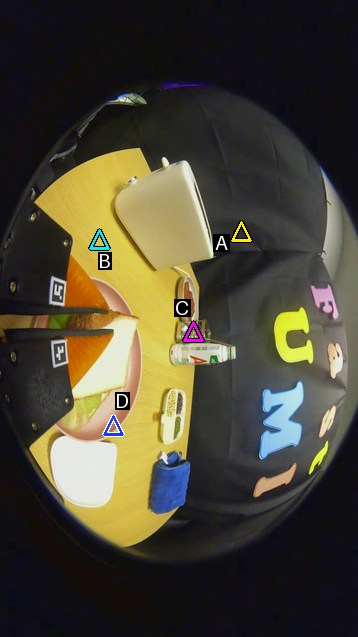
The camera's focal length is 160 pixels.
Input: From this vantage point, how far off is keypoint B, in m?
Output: About 0.21 meters from the camera.
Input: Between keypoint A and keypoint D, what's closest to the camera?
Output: I'd say keypoint D.
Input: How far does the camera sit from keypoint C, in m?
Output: Maybe 0.49 meters.
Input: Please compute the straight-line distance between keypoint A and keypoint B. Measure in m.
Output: Straight line: 0.91 meters.
